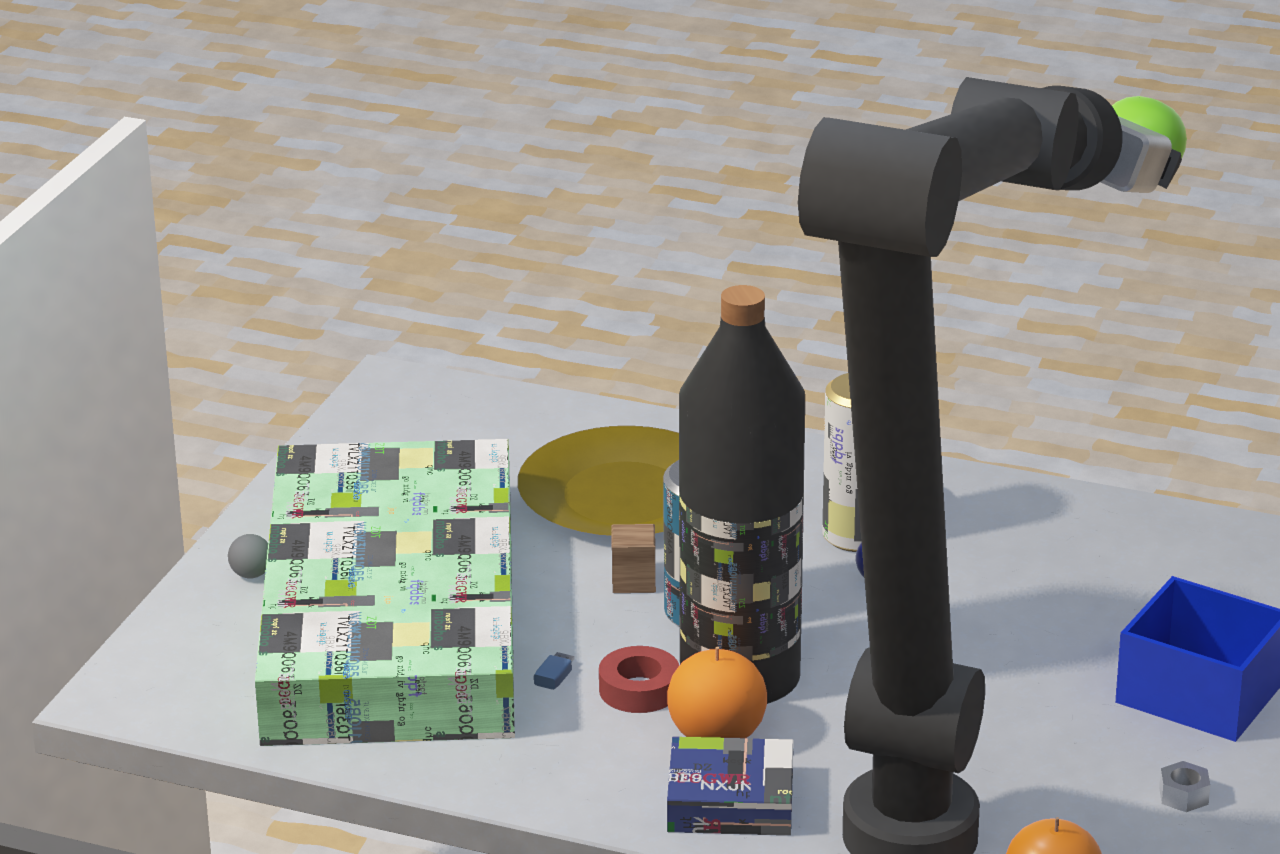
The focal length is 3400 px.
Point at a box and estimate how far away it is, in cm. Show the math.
Location: (388, 595)
Opposite edges: (263, 595), (511, 588)
Size in the image = sqrt((511 - 263)**2 + (595 - 588)**2) = 248 px
Real size ~ 18.0 cm
Depth = focal length * real size / size in the image = 3400 * 18.0 / 248 = 246.8 cm
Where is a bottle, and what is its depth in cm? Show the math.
Location: (742, 497)
Opposite edges: (679, 494), (803, 494)
Size in the image = 803 - 679 = 124 px
Real size ~ 8.7 cm
Depth = focal length * real size / size in the image = 3400 * 8.7 / 124 = 238.5 cm
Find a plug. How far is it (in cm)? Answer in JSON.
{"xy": [553, 670], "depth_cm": 246.2}
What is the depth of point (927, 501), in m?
2.085
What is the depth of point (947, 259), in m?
4.696
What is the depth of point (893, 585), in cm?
213.0
